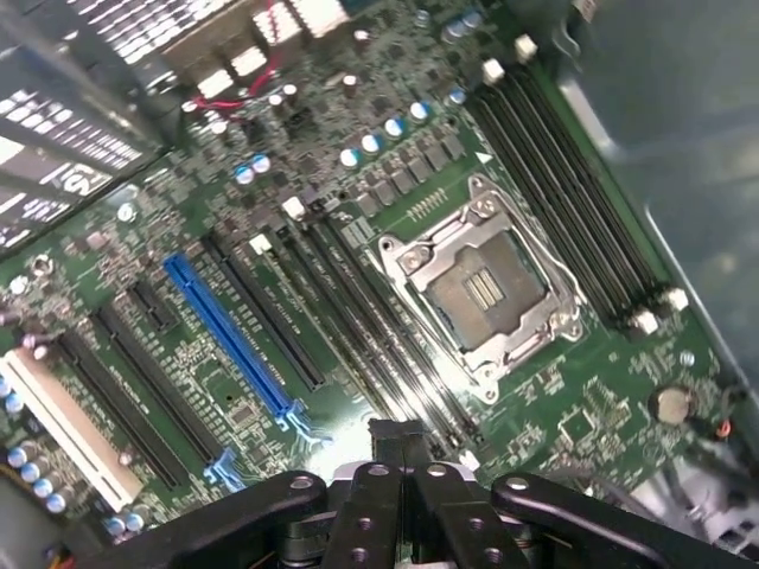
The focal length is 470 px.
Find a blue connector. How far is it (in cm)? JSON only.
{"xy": [222, 471], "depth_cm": 21.6}
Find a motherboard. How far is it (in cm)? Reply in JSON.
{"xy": [396, 236], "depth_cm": 23.4}
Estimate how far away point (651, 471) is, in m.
0.260
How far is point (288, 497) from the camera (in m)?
0.094
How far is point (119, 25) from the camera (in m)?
0.156
